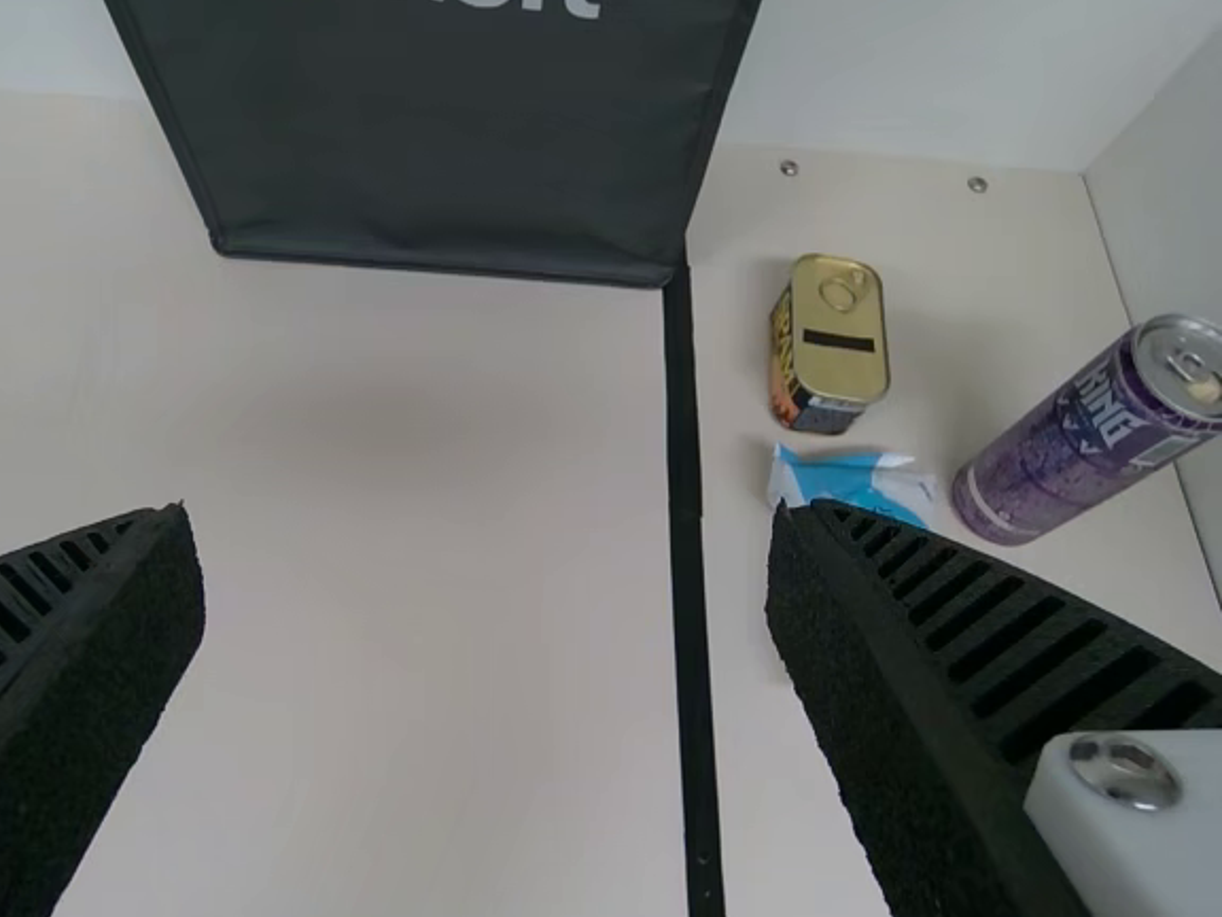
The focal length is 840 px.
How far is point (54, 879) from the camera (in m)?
0.077
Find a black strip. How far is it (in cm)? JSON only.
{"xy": [690, 603], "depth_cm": 45.1}
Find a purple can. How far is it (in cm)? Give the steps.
Pixel: (1085, 438)
Edge pixels: (1065, 380), (1126, 487)
Apparent size = sqrt((1126 - 1065)^2 + (487 - 380)^2) = 123 px
True size ≈ 5.7 cm
Distance = focal length * true size / apparent size = 840 * 5.7 / 123 = 38.9 cm
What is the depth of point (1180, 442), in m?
0.356
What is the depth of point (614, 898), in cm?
38.7
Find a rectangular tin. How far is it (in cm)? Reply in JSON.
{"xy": [830, 347], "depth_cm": 47.2}
